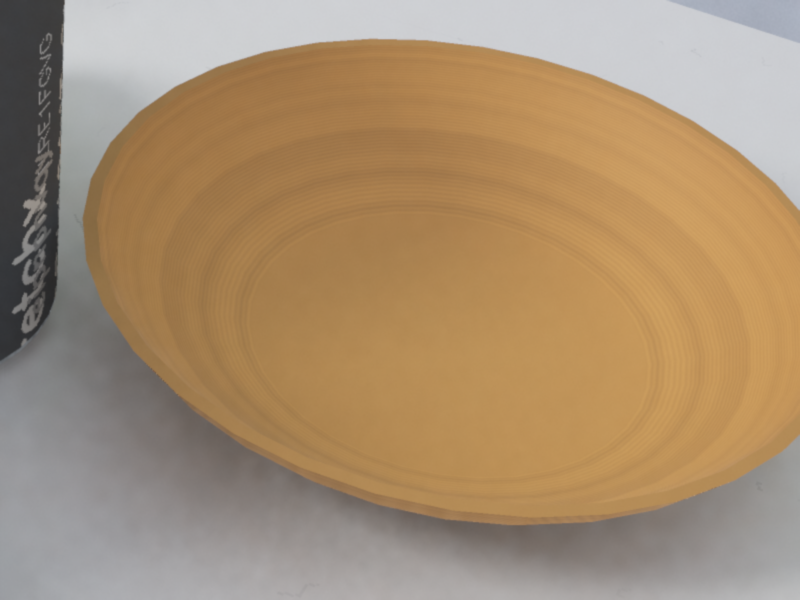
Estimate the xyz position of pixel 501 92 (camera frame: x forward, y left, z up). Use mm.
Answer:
(443, -26, 53)

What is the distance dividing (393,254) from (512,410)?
5.8cm

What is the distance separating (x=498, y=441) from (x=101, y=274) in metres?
0.09

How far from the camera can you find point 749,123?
0.50 m

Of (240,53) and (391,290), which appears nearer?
(391,290)

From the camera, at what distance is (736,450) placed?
352 mm

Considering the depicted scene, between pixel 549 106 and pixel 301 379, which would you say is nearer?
pixel 301 379

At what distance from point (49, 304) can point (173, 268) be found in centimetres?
2.8

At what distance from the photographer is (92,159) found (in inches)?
17.18

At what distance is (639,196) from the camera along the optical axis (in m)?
0.43

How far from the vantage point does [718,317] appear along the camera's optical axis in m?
0.40

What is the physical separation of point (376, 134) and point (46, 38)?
0.399ft

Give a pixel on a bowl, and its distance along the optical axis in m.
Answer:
(455, 279), 0.413 m

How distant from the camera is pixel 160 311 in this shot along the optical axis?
369mm

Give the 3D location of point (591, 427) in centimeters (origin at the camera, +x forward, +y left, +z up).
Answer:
(37.9, -4.2, -2.8)

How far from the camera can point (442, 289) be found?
0.41 m

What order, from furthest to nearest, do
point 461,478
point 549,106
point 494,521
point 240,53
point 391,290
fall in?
point 240,53 > point 549,106 > point 391,290 > point 461,478 > point 494,521

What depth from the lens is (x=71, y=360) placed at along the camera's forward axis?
377mm
